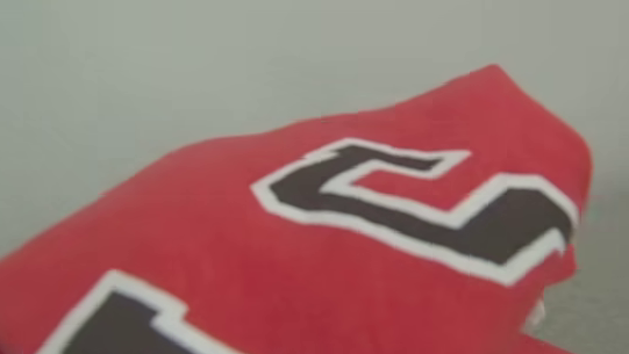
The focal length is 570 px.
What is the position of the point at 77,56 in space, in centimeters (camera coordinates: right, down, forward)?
(-13.8, -7.0, 33.3)

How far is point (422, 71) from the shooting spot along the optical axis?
407 mm

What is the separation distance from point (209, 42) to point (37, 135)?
0.395ft

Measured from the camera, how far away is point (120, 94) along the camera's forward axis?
0.353 metres

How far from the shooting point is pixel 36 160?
1.176 ft

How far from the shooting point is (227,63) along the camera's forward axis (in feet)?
1.192

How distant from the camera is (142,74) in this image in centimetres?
35.0

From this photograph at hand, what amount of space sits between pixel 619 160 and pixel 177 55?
0.404 m

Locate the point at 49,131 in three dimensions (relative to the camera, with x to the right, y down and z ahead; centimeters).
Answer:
(-16.4, -2.8, 35.2)

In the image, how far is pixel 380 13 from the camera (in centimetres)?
37.5

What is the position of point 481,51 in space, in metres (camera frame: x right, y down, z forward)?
(0.119, -0.090, 0.411)

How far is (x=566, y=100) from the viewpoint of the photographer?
18.04 inches

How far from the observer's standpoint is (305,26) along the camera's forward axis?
1.196 ft

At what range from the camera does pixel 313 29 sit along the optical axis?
0.367m
